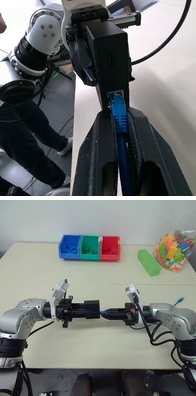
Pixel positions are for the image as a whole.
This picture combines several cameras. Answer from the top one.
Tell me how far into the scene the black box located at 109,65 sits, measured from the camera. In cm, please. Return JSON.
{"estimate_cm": 9.5}

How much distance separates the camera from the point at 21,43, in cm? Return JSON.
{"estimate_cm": 25.1}

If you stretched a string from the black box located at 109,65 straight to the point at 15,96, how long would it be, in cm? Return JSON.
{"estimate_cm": 23.4}

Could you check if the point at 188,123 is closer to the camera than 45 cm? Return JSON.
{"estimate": true}

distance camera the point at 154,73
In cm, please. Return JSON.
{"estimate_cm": 31.6}

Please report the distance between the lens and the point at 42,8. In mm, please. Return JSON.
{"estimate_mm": 218}

